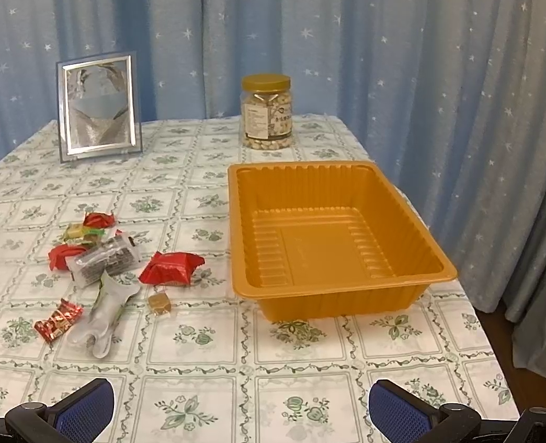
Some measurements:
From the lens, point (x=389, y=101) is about 1050 mm away.
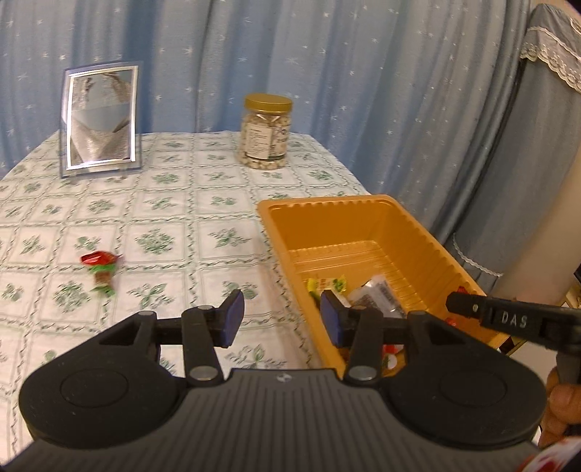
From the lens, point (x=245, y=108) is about 483 mm away.
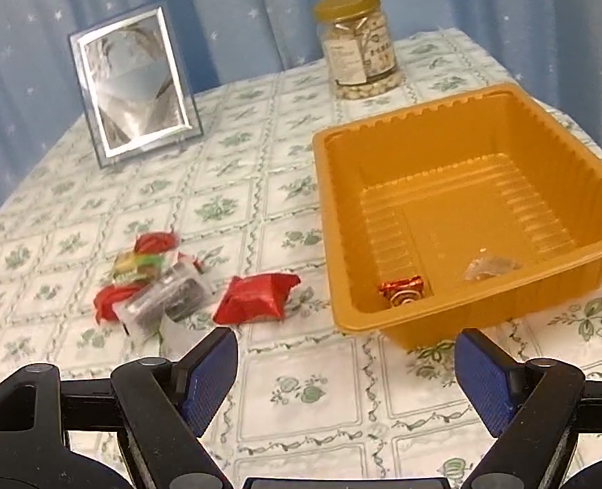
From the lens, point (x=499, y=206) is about 432 mm away.
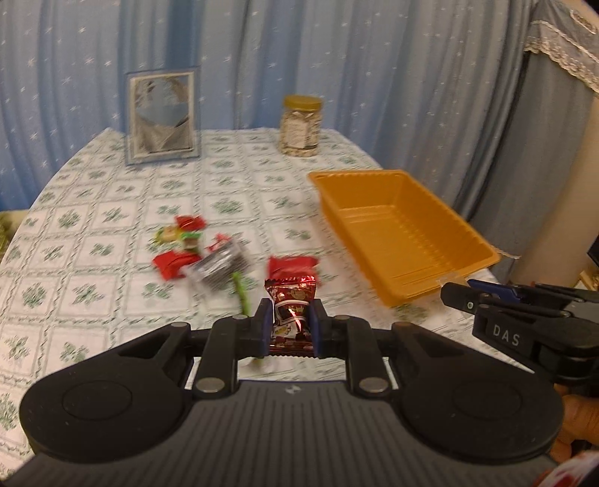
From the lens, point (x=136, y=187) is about 477 mm away.
